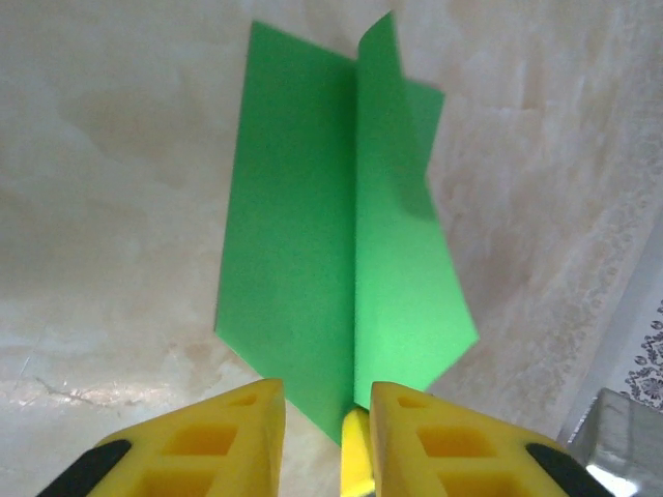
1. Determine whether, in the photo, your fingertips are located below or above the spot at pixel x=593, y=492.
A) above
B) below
A) above
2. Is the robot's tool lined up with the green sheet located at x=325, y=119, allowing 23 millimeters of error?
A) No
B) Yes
A) No
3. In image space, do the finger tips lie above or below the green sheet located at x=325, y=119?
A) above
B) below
B) below
